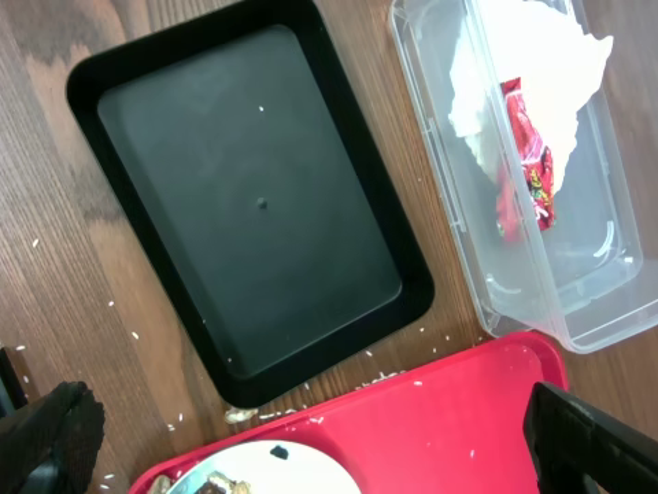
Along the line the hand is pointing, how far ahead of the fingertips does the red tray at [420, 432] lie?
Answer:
About 21.6 centimetres
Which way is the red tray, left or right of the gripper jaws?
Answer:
Right
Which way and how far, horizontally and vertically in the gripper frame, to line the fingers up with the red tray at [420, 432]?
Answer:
9.7 centimetres right, 25.4 centimetres down
